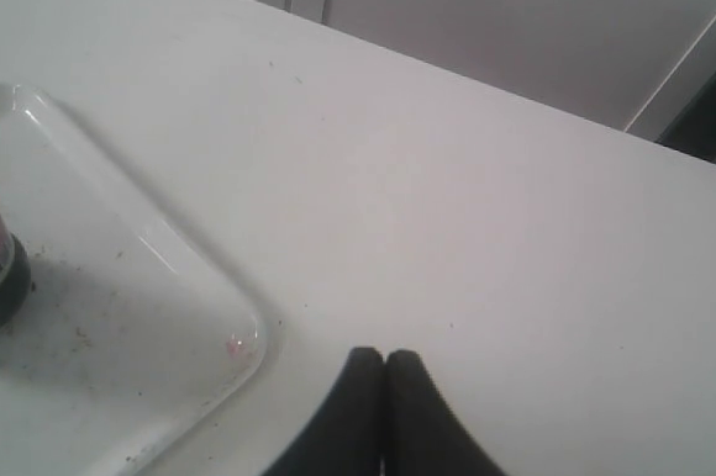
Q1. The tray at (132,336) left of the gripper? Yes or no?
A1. yes

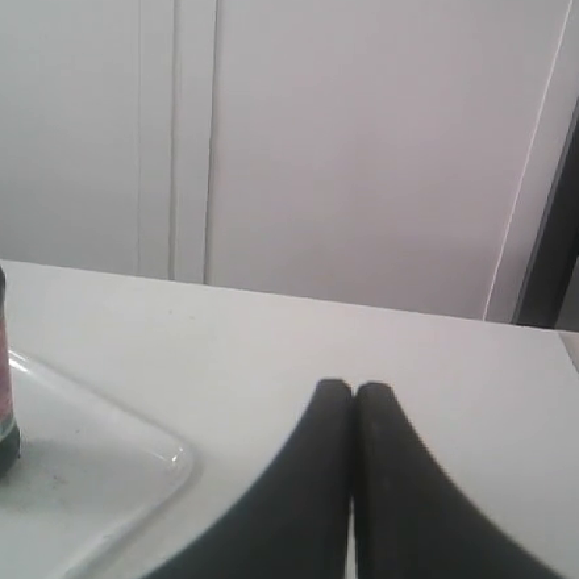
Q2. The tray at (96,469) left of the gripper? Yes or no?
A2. yes

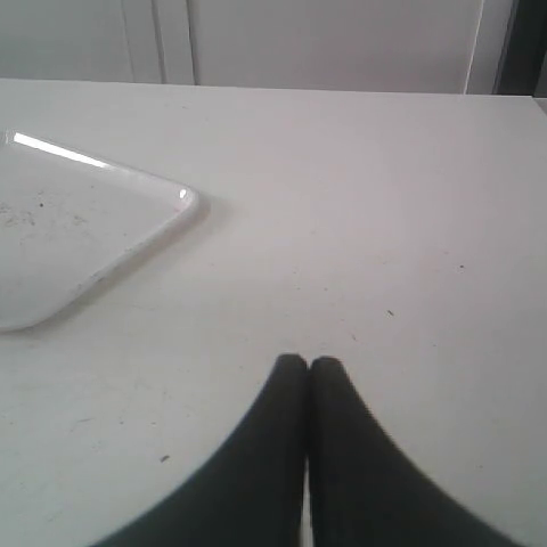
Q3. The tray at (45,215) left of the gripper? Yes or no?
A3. yes

